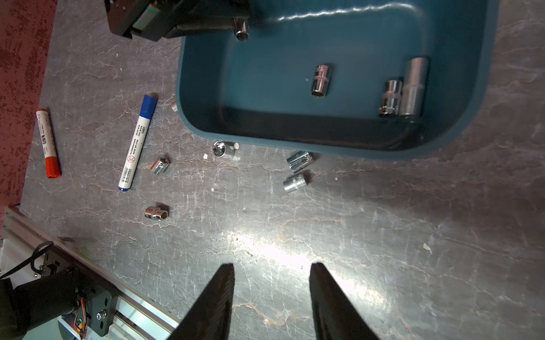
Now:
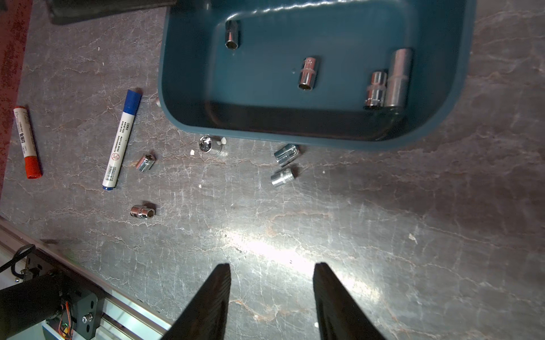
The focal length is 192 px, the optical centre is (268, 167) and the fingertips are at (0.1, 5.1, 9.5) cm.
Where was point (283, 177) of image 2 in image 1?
[295, 182]
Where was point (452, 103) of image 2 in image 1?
[472, 112]
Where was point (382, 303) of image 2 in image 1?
[395, 313]
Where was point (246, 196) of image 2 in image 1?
[258, 201]
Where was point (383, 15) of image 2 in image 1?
[399, 23]
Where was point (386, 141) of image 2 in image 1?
[401, 151]
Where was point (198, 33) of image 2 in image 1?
[214, 40]
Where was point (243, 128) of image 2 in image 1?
[256, 134]
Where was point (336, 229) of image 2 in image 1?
[348, 236]
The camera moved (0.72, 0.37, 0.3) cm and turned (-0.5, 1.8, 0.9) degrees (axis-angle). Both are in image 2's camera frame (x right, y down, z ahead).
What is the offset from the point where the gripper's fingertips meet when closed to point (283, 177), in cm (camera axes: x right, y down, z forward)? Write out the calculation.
Match in image 1: (295, 182)
Lens distortion: small
Corrected for the turn = (295, 182) rotated by (0.5, -1.8, -0.9) degrees = (289, 180)
Parallax in x = 289 − 283 = 6 px, too small to triangulate
Estimated depth ≈ 20.5 cm
Right of the camera = (x − centre x) × depth ÷ focal length = (283 − 268) × 20.5 ÷ 192 = 1.6 cm
Down from the camera = (y − centre y) × depth ÷ focal length = (177 − 167) × 20.5 ÷ 192 = 1.1 cm
From the fingertips = (right, down, depth) − fingertips = (1.6, 1.1, 20.5) − (0.1, 5.1, 9.5) = (1.5, -4.0, 11.0) cm
Would closing now pinch that exact spot? no
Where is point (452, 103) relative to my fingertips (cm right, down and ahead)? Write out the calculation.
Match in image 1: (472, 112)
Lens distortion: small
Corrected for the turn = (472, 112) rotated by (0.5, -1.8, -0.9) degrees = (459, 109)
Parallax in x = 459 − 452 = 7 px, too small to triangulate
Estimated depth ≈ 11.6 cm
Right of the camera ≈ 11.1 cm
Down from the camera ≈ -3.6 cm
From the fingertips = (right, down, depth) − fingertips = (11.1, -3.6, 11.6) − (0.1, 5.1, 9.5) = (11.0, -8.7, 2.1) cm
Would closing now pinch that exact spot? no
